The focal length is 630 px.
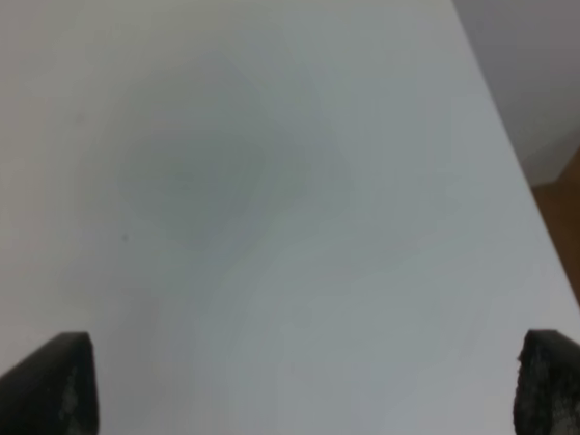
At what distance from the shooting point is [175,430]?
1.301ft

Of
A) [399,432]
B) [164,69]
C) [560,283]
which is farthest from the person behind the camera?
[164,69]

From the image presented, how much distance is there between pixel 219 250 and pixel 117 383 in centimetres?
11.4

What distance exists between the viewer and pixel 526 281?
45.7 centimetres

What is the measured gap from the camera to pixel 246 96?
53.3 cm

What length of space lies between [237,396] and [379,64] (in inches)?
12.22

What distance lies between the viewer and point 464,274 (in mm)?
458

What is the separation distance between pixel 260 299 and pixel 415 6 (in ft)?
1.072

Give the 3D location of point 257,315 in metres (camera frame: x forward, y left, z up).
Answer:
(0.437, 0.022, -0.067)

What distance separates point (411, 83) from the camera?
1.794ft

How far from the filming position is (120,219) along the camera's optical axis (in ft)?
1.538

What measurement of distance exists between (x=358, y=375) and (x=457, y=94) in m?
0.262

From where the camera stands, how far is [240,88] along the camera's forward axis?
0.536 metres

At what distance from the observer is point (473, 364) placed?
425 mm

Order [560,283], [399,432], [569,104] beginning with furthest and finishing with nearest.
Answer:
[569,104] > [560,283] > [399,432]

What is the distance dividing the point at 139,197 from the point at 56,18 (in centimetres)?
20.7

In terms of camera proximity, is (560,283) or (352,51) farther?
(352,51)

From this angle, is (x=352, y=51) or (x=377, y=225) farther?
(x=352, y=51)

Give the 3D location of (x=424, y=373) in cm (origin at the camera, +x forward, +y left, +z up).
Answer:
(42.1, -8.9, -10.3)

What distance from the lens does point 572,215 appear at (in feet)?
4.555

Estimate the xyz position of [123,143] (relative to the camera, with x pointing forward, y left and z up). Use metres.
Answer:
(0.503, 0.132, 0.059)

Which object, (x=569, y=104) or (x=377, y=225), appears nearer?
(x=377, y=225)

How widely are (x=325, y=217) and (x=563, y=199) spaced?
1091mm
